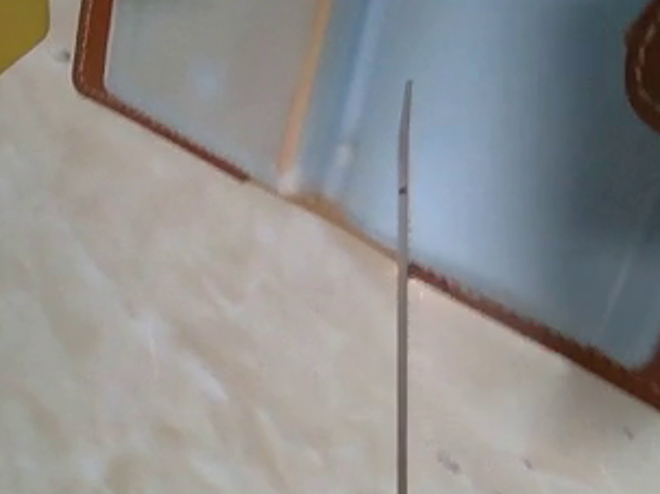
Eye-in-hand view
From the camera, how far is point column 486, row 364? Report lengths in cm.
It's about 16.3 cm away.
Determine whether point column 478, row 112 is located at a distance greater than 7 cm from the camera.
Yes.
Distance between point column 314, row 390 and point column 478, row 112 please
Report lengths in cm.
Roughly 8.0 cm in a straight line.
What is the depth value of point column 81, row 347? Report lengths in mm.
It's roughly 243 mm from the lens.
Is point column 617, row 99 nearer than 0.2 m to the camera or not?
Yes.
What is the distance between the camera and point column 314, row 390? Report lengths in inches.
Point column 314, row 390 sits about 7.6 in away.
